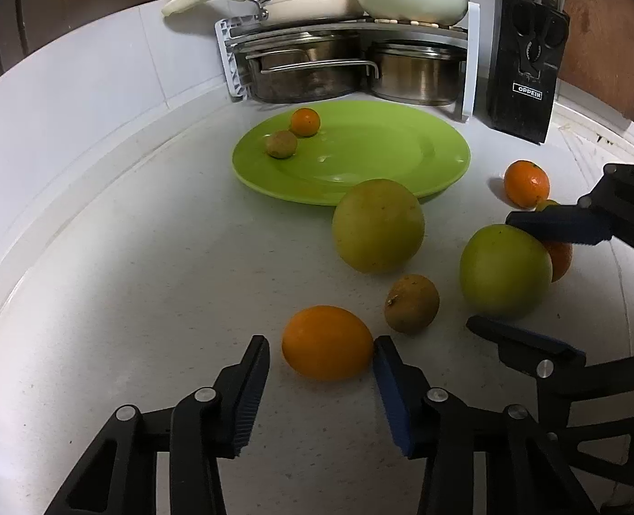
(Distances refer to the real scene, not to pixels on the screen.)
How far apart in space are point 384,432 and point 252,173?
20.2cm

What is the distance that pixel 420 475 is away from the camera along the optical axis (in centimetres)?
8.5

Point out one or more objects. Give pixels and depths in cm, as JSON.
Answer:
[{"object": "orange", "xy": [326, 342], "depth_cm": 10.5}, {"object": "white counter", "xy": [133, 281], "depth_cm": 17.8}]

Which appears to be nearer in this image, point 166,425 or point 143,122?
point 166,425

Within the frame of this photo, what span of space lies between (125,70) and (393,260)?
1.453ft

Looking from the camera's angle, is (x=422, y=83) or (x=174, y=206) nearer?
(x=174, y=206)

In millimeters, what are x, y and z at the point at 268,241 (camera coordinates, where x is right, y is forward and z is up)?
(-33, 187, 11)

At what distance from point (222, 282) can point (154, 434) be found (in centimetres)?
11.4

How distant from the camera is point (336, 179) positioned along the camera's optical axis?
8.57 inches

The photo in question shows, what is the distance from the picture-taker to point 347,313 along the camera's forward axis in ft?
0.38

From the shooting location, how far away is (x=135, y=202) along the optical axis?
10.17 inches

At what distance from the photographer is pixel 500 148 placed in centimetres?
25.8

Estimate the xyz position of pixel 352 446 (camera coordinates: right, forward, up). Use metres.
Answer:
(0.015, 0.098, -0.080)

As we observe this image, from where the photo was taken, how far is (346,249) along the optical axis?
139mm

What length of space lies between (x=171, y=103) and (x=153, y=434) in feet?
1.55

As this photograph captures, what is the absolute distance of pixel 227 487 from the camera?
0.288 ft

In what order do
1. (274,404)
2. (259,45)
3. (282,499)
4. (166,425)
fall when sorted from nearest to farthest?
(166,425) → (282,499) → (274,404) → (259,45)

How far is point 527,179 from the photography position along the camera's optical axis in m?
0.17
